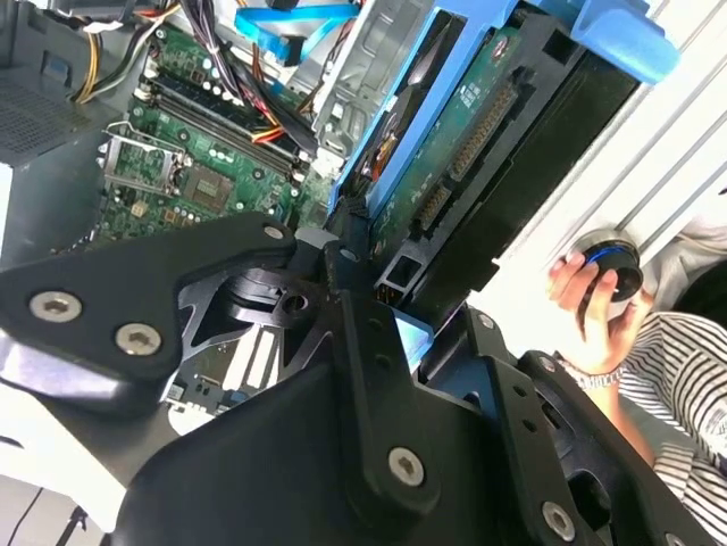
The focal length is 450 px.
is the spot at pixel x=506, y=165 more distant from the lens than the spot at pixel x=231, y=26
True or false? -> False.
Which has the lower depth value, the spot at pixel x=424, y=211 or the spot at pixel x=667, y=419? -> The spot at pixel x=424, y=211.
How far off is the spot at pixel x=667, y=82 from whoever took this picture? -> Approx. 15.7 in.
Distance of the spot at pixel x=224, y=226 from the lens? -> Approx. 4.0 in.
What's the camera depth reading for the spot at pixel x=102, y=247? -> Approx. 3.1 in.
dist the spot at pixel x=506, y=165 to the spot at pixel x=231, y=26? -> Approx. 14.1 in.
